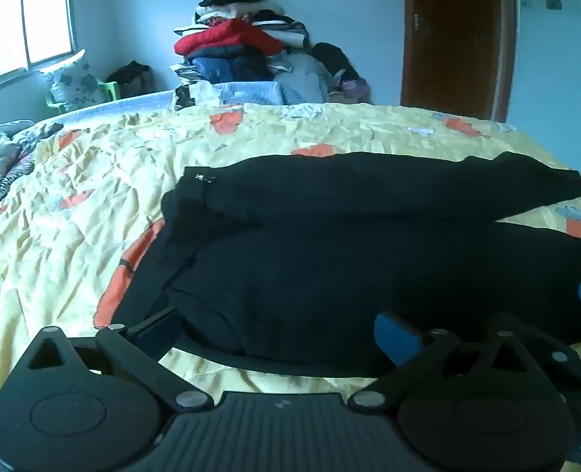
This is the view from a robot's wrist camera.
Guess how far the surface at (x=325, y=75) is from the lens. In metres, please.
It's about 1.88 m away.
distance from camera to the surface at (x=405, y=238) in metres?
Close to 0.30 m.
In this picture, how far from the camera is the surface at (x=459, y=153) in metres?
About 0.49 m.
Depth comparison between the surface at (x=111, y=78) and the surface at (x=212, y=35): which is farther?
Probably the surface at (x=111, y=78).
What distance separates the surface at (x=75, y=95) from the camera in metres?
Maybe 1.58 m.
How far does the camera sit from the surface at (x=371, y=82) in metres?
Close to 2.22 m.
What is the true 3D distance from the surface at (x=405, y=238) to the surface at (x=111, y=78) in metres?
That's roughly 2.78 m.
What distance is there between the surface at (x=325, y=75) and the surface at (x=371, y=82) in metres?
Around 0.56 m, point to point.
